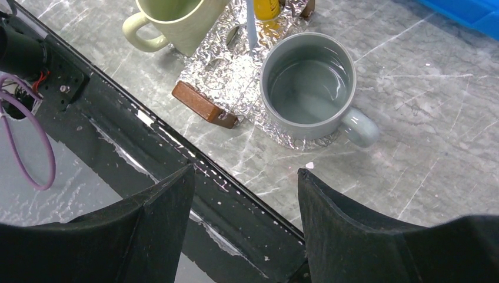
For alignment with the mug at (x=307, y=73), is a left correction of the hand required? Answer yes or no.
No
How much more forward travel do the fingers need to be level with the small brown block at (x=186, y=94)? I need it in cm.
13.3 centimetres forward.
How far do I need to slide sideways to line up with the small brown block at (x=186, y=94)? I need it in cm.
It comes to 6.8 centimetres to the left.
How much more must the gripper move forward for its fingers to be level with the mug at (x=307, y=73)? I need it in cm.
Approximately 18.0 centimetres.
